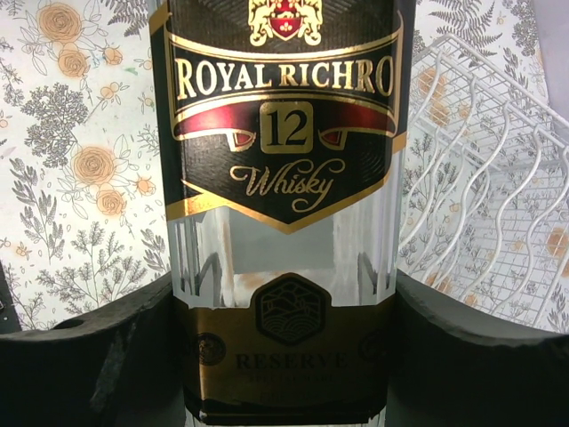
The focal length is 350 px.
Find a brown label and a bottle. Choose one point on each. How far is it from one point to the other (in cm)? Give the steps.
Brown label: pixel (289, 356), depth ≈ 9.2 cm
Bottle: pixel (283, 93), depth ≈ 7.9 cm
Difference across the image ≈ 6.5 cm
Depth difference = 9.2 - 7.9 = 1.3 cm
Distance = √(difference across the image² + depth difference²) = √(6.5² + 1.3²) = 6.6 cm
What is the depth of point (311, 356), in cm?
9.2
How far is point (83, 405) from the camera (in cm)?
6.0
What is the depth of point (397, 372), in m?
0.098
